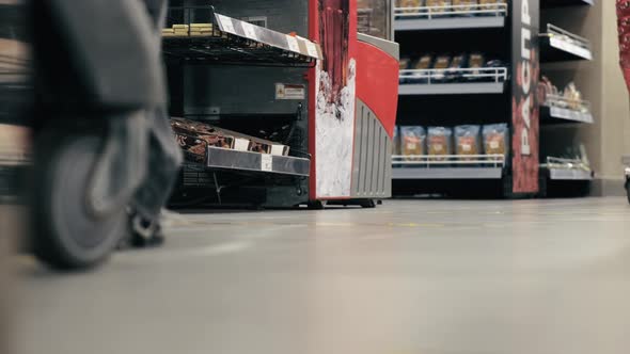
Looking through the camera, the point at <3, 248> is about 111.3 cm away.
Out of the point at <3, 87> and the black metal shelf located at <238, 44>, closest to the camera is the point at <3, 87>.
distance from the shopping cart wheel located at <69, 203> to the point at <3, 87> is roughly 10.9 cm
The camera is separated from the shopping cart wheel located at <69, 203> by 115.5 cm.
The picture puts the point at <283, 68> at a depth of 451.3 cm.
